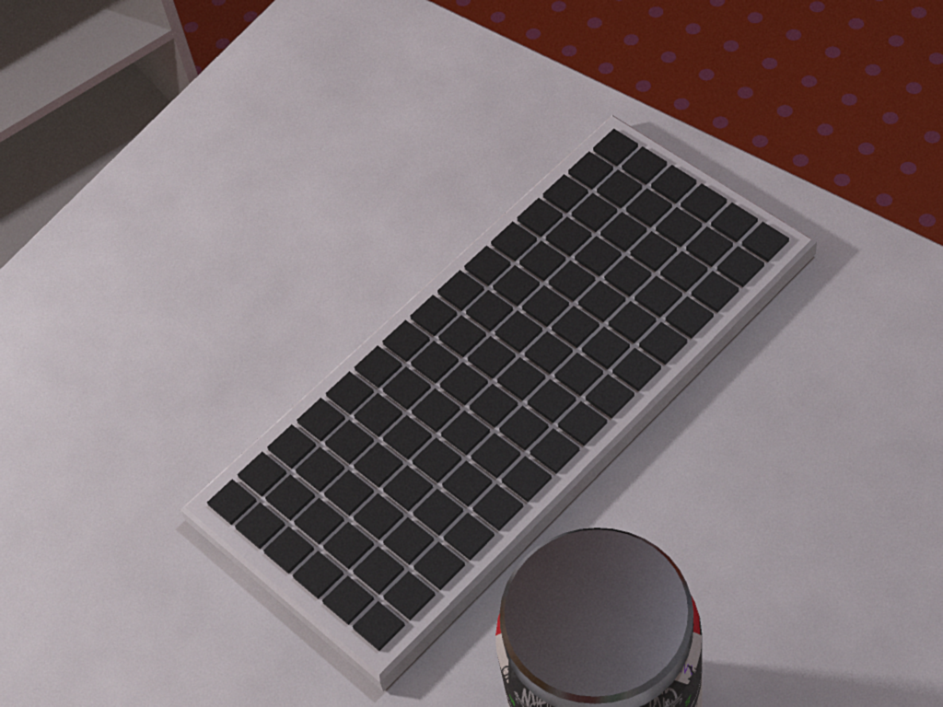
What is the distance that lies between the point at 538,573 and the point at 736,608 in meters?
0.15

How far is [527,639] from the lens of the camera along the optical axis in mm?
676

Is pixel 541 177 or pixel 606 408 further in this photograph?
pixel 541 177

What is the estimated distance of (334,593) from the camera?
0.81 m

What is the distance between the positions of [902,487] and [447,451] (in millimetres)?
205

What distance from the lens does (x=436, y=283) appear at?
0.90 m

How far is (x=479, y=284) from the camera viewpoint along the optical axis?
2.934ft

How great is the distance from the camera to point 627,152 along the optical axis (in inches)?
36.63

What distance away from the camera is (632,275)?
88.8 centimetres

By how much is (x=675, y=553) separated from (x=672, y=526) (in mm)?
14

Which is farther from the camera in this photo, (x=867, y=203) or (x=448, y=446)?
(x=867, y=203)

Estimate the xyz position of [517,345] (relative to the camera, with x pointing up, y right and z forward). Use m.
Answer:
(0.004, 0.021, 0.872)

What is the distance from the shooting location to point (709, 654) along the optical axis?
0.79 meters

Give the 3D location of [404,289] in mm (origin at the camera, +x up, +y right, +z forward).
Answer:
(32, -33, 918)

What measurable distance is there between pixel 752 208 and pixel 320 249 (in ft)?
0.71

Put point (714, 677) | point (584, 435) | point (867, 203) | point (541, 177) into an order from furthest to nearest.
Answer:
point (867, 203)
point (541, 177)
point (584, 435)
point (714, 677)

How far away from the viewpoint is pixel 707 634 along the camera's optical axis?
0.80 metres
